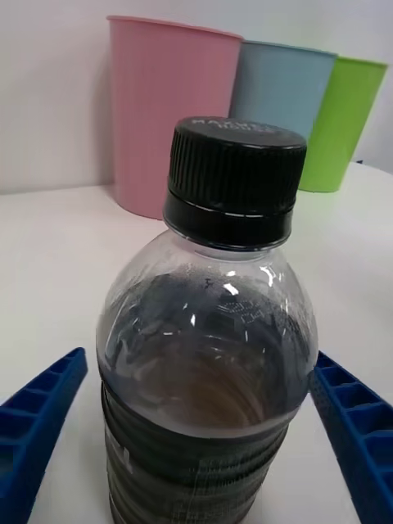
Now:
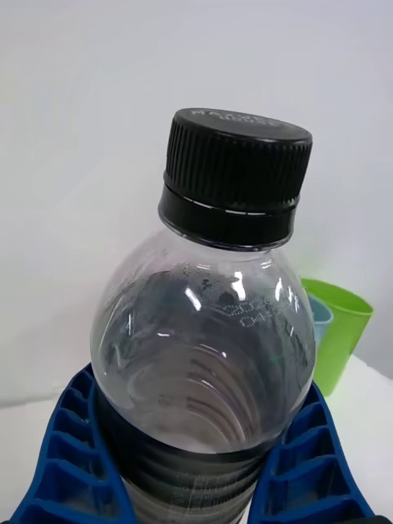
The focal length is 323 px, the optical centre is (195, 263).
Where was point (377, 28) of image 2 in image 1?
out of view
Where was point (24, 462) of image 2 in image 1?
[21, 221]
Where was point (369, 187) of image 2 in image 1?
out of view
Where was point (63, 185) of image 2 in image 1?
out of view
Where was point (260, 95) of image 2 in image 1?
out of view
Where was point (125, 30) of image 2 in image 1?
out of view
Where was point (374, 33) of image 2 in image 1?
out of view
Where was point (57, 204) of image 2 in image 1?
out of view
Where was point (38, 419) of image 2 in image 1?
[32, 200]
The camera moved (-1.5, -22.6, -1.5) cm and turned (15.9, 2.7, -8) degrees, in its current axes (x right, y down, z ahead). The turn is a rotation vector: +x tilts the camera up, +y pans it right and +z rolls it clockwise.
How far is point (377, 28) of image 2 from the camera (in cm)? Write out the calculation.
Same point in image 1: out of view, so can't triangulate
Depth ≈ 54.3 cm
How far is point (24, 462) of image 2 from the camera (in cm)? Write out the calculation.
Same point in image 1: (21, 221)
Lens distortion: small
Corrected for the turn = (21, 221) rotated by (-15.9, -2.7, 8) degrees = (4, 286)
Shift in y = 286 - 462 = -176 px
Pixels from centre = 286 - 263 = 23 px
Depth = (focal length × move down - pixels from centre × move ahead) / shift = (323 × (-22.6) - 23 × (-1.5)) / (-176) = (-7299.8 - (-34.5)) / (-176) = -7265.3 / (-176) = 41.3 cm
